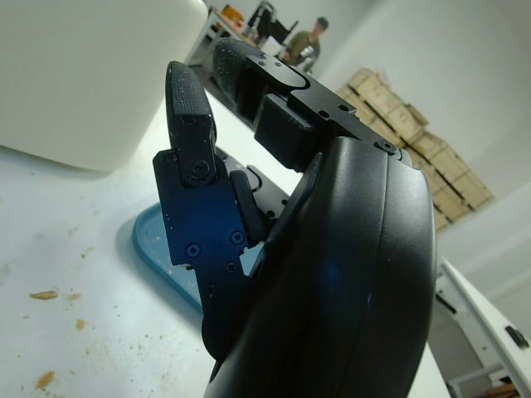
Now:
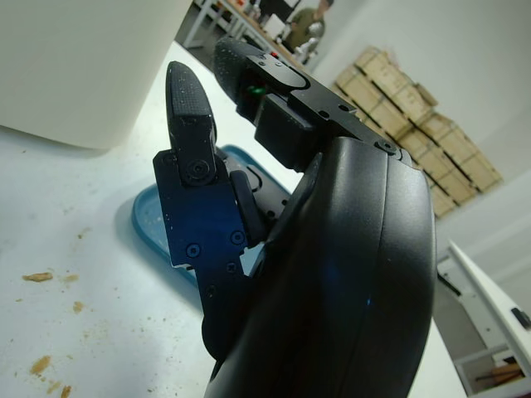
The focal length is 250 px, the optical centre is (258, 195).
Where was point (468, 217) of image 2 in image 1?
[461, 234]
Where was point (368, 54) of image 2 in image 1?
[361, 75]
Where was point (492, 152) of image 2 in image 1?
[482, 170]
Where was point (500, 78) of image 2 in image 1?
[489, 99]
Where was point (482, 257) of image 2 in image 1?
[476, 274]
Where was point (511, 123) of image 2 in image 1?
[500, 143]
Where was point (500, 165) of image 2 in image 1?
[491, 183]
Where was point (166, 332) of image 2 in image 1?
[162, 349]
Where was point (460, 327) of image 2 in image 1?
[455, 345]
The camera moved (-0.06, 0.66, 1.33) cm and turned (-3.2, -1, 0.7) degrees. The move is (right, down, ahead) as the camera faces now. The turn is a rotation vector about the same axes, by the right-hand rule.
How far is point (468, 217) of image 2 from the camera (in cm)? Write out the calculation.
In image 1: (461, 234)
Lens distortion: small
Without the rotation = (461, 234) rotated by (3.2, 1, -0.7) degrees = (467, 218)
Parallax in x = 467 − 468 = -1 px, too small to triangulate
Estimated depth ≈ 268.8 cm
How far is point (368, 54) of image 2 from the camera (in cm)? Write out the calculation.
In image 1: (361, 75)
Lens distortion: small
Without the rotation = (361, 75) rotated by (3.2, 1, -0.7) degrees = (368, 55)
Parallax in y = 55 − 54 = 1 px, too small to triangulate
Estimated depth ≈ 239.3 cm
